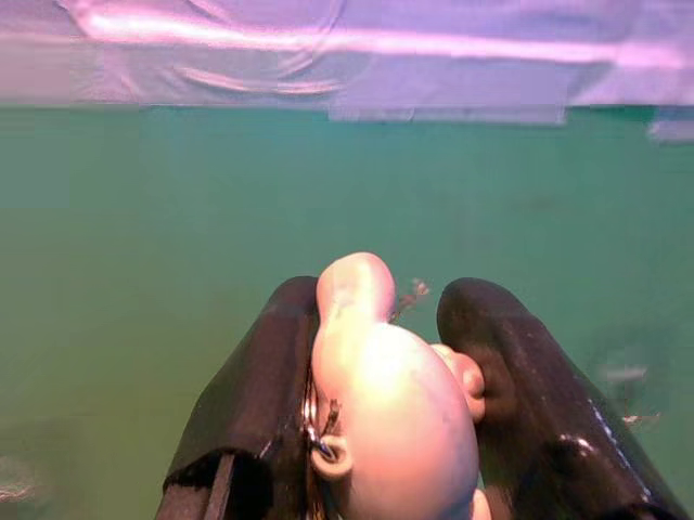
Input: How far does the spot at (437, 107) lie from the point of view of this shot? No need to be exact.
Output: 19 cm, roughly.
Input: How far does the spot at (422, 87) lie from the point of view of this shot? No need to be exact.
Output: 18 cm, roughly.
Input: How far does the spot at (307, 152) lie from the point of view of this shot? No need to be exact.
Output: 18 cm, roughly.
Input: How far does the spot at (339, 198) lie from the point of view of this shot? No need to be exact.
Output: 19 cm, roughly.
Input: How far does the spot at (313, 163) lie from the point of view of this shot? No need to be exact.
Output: 18 cm, roughly.
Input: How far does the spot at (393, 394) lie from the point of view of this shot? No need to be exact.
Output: 6 cm, roughly.
